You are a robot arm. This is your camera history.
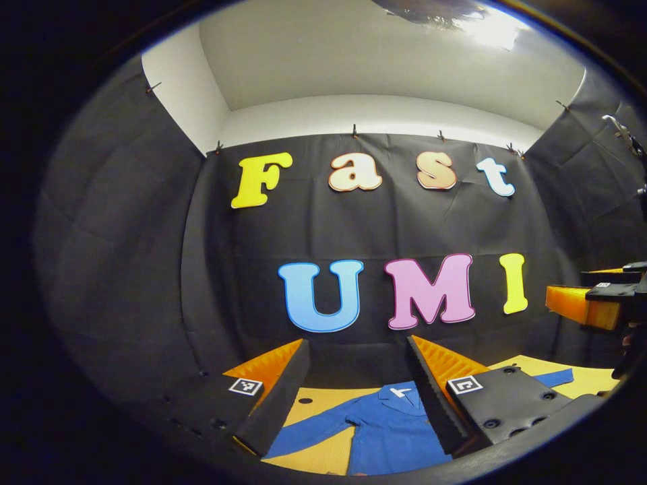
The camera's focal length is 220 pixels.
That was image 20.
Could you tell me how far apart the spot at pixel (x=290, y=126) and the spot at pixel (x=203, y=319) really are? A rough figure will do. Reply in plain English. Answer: 1474 mm or so.
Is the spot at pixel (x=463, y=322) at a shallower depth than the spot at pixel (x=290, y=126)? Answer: Yep
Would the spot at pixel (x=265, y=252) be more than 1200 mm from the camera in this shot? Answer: Nope
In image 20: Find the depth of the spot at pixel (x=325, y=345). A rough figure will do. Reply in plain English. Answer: Looks like 757 mm.
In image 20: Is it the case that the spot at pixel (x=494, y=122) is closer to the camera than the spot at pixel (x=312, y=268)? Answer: Nope
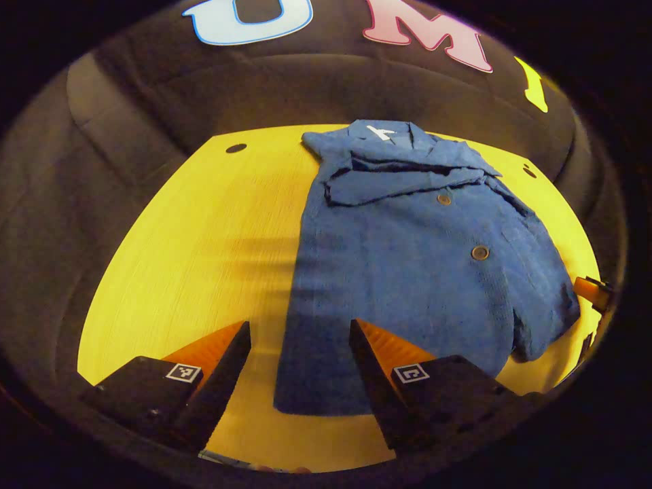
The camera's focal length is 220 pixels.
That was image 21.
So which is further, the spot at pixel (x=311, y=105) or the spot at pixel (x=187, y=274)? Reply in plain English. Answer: That's the spot at pixel (x=311, y=105).
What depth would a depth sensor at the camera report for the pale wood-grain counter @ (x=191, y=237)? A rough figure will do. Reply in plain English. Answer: I'd say 270 mm.
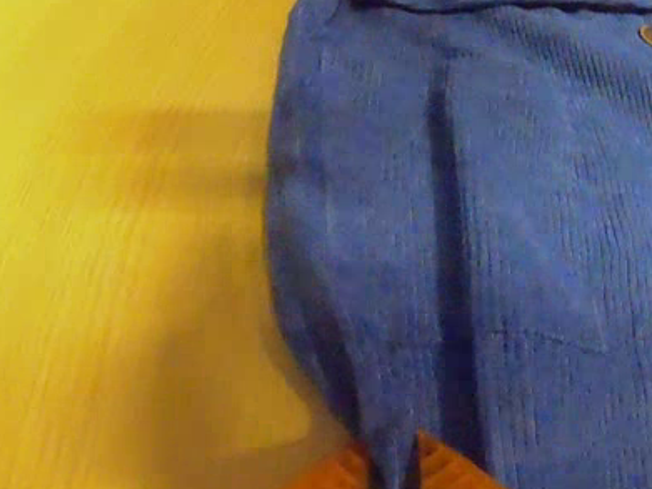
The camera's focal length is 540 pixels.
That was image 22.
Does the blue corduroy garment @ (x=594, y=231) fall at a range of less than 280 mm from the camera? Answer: Yep
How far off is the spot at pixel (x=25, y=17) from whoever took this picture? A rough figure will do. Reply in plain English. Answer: Somewhere near 275 mm.
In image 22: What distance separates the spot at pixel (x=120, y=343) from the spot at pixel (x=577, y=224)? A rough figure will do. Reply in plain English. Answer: ~166 mm
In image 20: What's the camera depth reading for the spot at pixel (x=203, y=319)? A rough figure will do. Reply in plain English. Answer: Around 778 mm.
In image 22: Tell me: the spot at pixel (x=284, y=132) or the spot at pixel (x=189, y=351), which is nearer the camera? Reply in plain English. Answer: Going with the spot at pixel (x=189, y=351).
